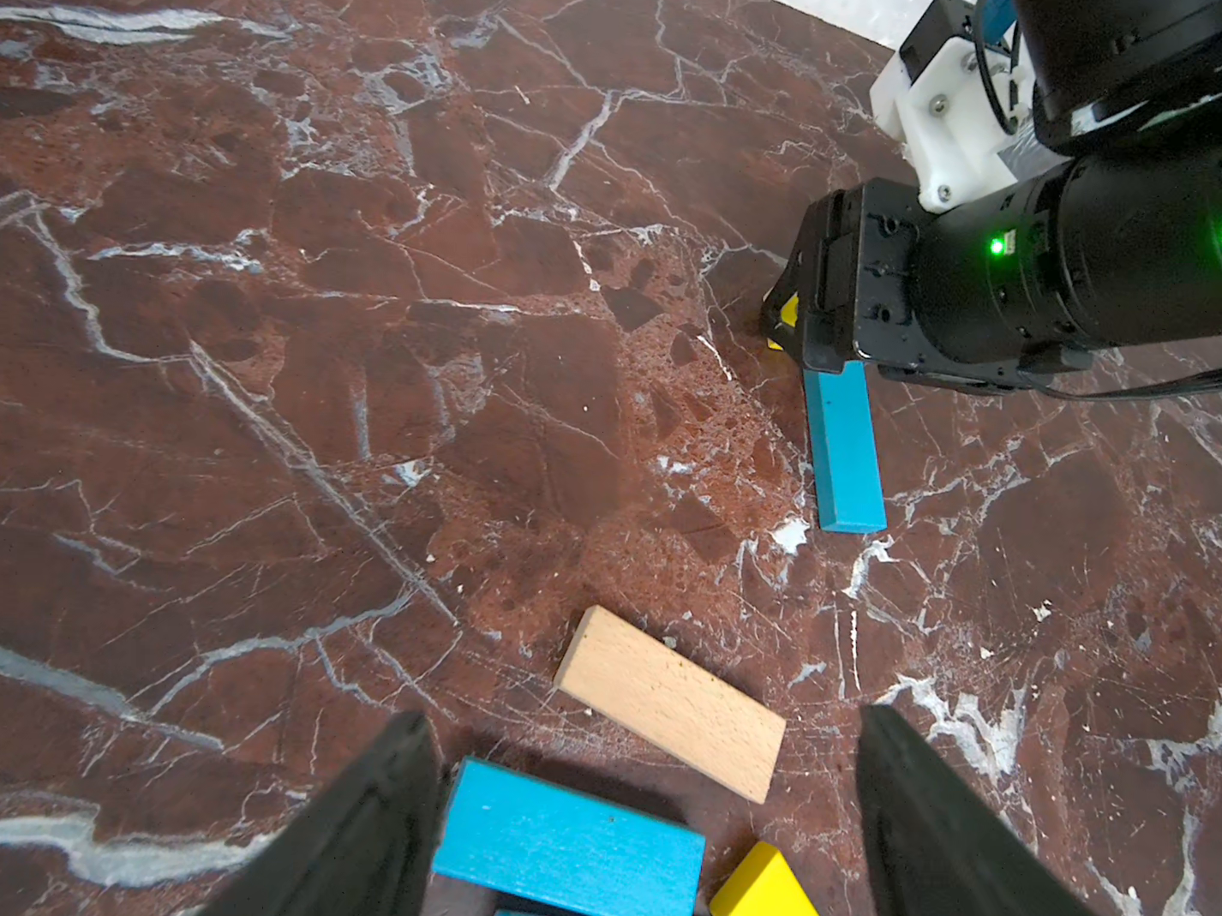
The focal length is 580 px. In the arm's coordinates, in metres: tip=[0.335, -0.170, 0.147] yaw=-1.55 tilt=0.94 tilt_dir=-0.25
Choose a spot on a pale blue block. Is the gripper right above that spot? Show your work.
Pale blue block: at (839, 401)
Going straight down, the gripper lands at: (515, 709)
Offset right in the image ≈ 0.150 m
Offset up in the image ≈ 0.132 m
Image right, in the arm's axes = (cos(yaw), sin(yaw)) = (cos(-1.55), sin(-1.55)) = (0.021, -1.000)
Image up, in the arm's axes = (-sin(yaw), cos(yaw)) = (1.000, 0.021)
Move = offset right * image right + offset up * image up = 0.150 * (0.021, -1.000) + 0.132 * (1.000, 0.021) = (0.135, -0.147) m
Goal = tip + move = (0.335, -0.170) + (0.135, -0.147) = (0.470, -0.317) m
Distance to move = sqrt(0.135^2 + (-0.147)^2) = 0.200 m
Lined up (within 0.02 m)? 0.200 >= 0.02, so no
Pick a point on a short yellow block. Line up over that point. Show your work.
Short yellow block: at (770, 879)
Going straight down, the gripper lands at: (515, 709)
Offset right in the image ≈ 0.094 m
Offset up in the image ≈ -0.053 m
Image right, in the arm's axes = (cos(yaw), sin(yaw)) = (cos(-1.55), sin(-1.55)) = (0.021, -1.000)
Image up, in the arm's axes = (-sin(yaw), cos(yaw)) = (1.000, 0.021)
Move = offset right * image right + offset up * image up = 0.094 * (0.021, -1.000) + (-0.053) * (1.000, 0.021) = (-0.051, -0.095) m
Goal = tip + move = (0.335, -0.170) + (-0.051, -0.095) = (0.284, -0.265) m
Distance to move = sqrt((-0.051)^2 + (-0.095)^2) = 0.108 m
Already lined up (within 0.02 m)? 0.108 >= 0.02, so no
